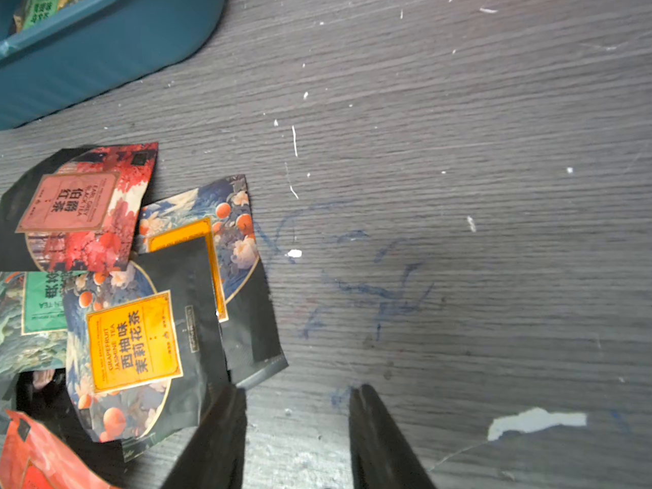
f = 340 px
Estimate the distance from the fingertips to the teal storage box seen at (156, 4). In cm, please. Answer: Estimated at 18.1 cm.
